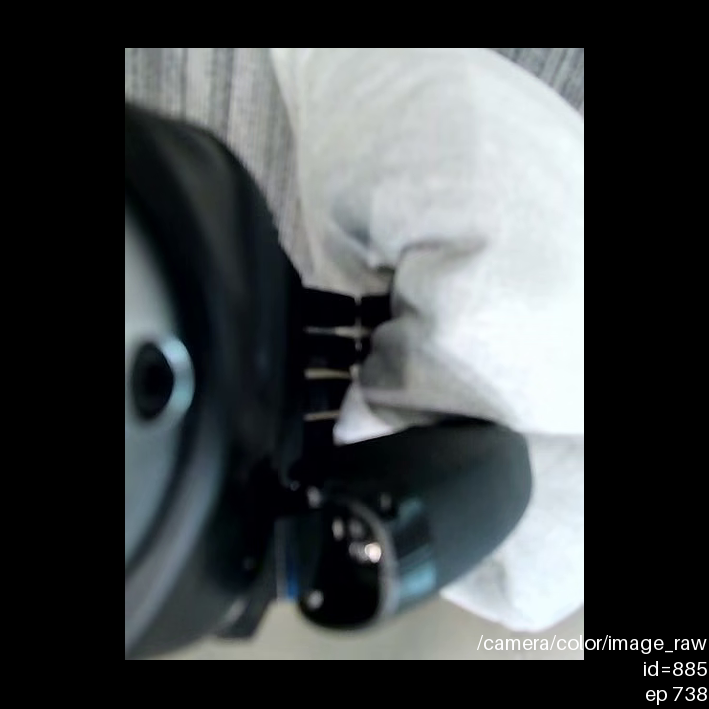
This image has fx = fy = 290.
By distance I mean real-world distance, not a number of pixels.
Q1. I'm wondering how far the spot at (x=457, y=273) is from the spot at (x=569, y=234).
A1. About 1.6 inches.

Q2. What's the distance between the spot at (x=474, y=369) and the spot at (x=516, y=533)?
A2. About 2.6 inches.

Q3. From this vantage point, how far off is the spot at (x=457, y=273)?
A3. About 3.2 inches.

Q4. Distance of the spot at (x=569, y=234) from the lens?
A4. About 3.5 inches.

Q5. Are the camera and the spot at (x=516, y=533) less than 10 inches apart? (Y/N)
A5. Y.

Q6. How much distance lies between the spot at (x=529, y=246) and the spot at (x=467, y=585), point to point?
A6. About 5.1 inches.

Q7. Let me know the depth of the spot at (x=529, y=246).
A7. About 3.3 inches.

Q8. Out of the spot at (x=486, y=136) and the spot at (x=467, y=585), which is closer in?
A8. The spot at (x=486, y=136).

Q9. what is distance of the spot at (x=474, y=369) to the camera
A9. About 3.4 inches.

